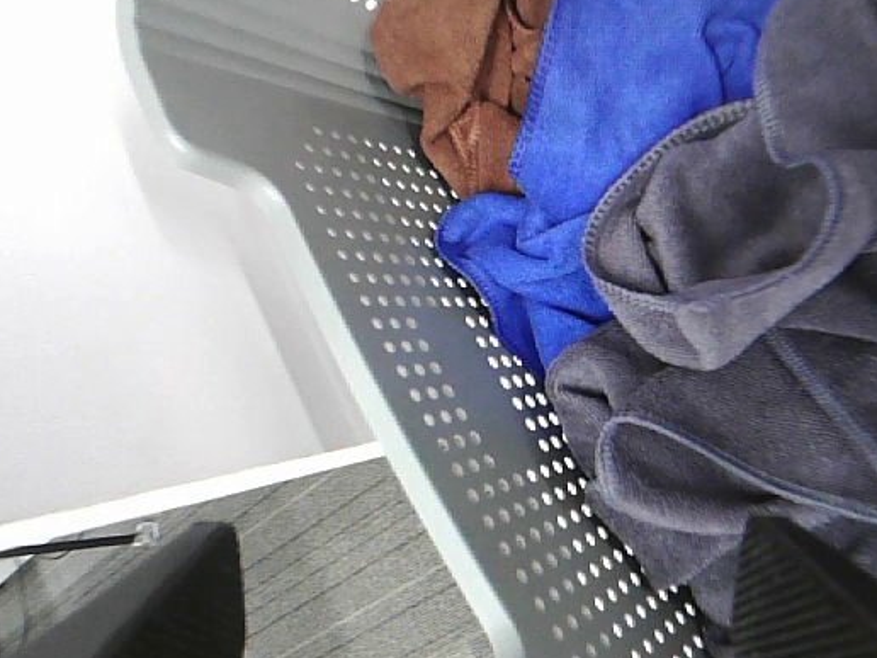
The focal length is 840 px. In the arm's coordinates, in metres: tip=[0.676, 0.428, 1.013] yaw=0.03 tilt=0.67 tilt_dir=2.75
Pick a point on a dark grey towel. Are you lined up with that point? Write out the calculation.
Dark grey towel: pixel (830, 294)
Where the gripper would land if lowered straight down: (811, 414)
Gap right in the image ≈ 0.002 m
Gap up in the image ≈ 0.039 m
Image right, in the arm's axes = (cos(yaw), sin(yaw)) = (cos(0.03), sin(0.03)) = (1.000, 0.030)
Image up, in the arm's axes = (-sin(yaw), cos(yaw)) = (-0.030, 1.000)
Move = gap right · image right + gap up · image up = 0.002 · (1.000, 0.030) + 0.039 · (-0.030, 1.000) = (0.001, 0.039) m
New position = tip + move = (0.676, 0.428) + (0.001, 0.039) = (0.677, 0.467) m
Length of the move = √(0.001² + 0.039²) = 0.039 m
Lined up (within 0.02 m)? 0.039 ≥ 0.02, so no
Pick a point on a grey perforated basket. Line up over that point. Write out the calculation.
Grey perforated basket: pixel (458, 415)
Where the gripper would land if lowered straight down: (811, 414)
Gap right in the image ≈ -0.114 m
Gap up in the image ≈ -0.010 m
Image right, in the arm's axes = (cos(yaw), sin(yaw)) = (cos(0.03), sin(0.03)) = (1.000, 0.030)
Image up, in the arm's axes = (-sin(yaw), cos(yaw)) = (-0.030, 1.000)
Move = gap right · image right + gap up · image up = -0.114 · (1.000, 0.030) + (-0.010) · (-0.030, 1.000) = (-0.114, -0.013) m
New position = tip + move = (0.676, 0.428) + (-0.114, -0.013) = (0.562, 0.415) m
Length of the move = √((-0.114)² + (-0.013)²) = 0.115 m
Lined up to begin with (within 0.02 m)? 0.115 ≥ 0.02, so no
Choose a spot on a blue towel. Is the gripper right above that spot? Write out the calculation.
Blue towel: pixel (609, 126)
Where the gripper would land if lowered straight down: (811, 414)
Gap right in the image ≈ -0.092 m
Gap up in the image ≈ 0.103 m
Image right, in the arm's axes = (cos(yaw), sin(yaw)) = (cos(0.03), sin(0.03)) = (1.000, 0.030)
Image up, in the arm's axes = (-sin(yaw), cos(yaw)) = (-0.030, 1.000)
Move = gap right · image right + gap up · image up = -0.092 · (1.000, 0.030) + 0.103 · (-0.030, 1.000) = (-0.095, 0.100) m
New position = tip + move = (0.676, 0.428) + (-0.095, 0.100) = (0.581, 0.528) m
Length of the move = √((-0.095)² + 0.100²) = 0.138 m
Lined up (within 0.02 m)? 0.138 ≥ 0.02, so no
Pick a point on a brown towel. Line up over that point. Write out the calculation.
Brown towel: pixel (458, 75)
Where the gripper would land if lowered straight down: (811, 414)
Gap right in the image ≈ -0.158 m
Gap up in the image ≈ 0.127 m
Image right, in the arm's axes = (cos(yaw), sin(yaw)) = (cos(0.03), sin(0.03)) = (1.000, 0.030)
Image up, in the arm's axes = (-sin(yaw), cos(yaw)) = (-0.030, 1.000)
Move = gap right · image right + gap up · image up = -0.158 · (1.000, 0.030) + 0.127 · (-0.030, 1.000) = (-0.162, 0.122) m
New position = tip + move = (0.676, 0.428) + (-0.162, 0.122) = (0.514, 0.550) m
Length of the move = √((-0.162)² + 0.122²) = 0.203 m
Lined up to begin with (within 0.02 m)? 0.203 ≥ 0.02, so no
